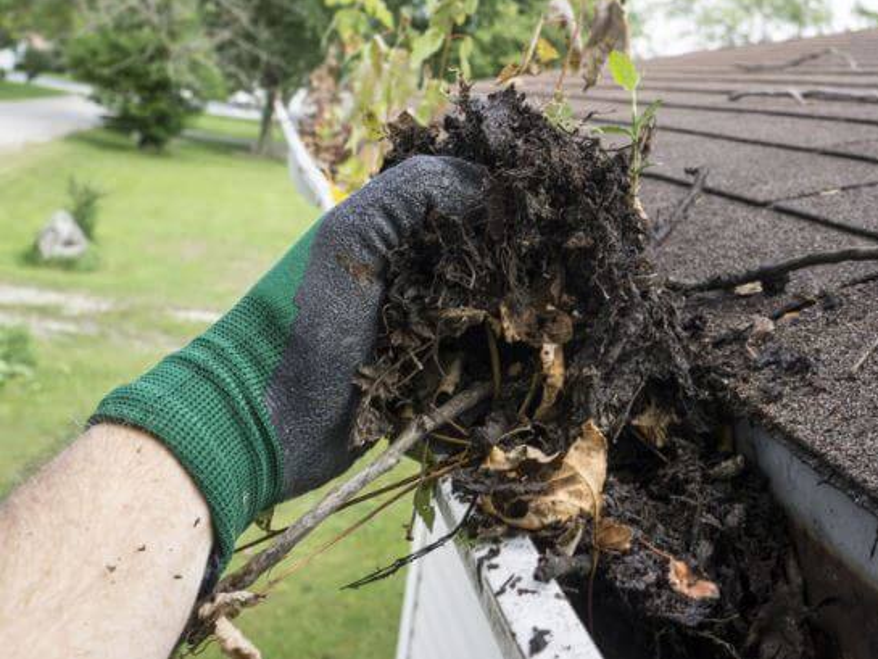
Question: How much distance separates the camera from the thin stick at (355, 487)? In m, please.
Answer: 0.554

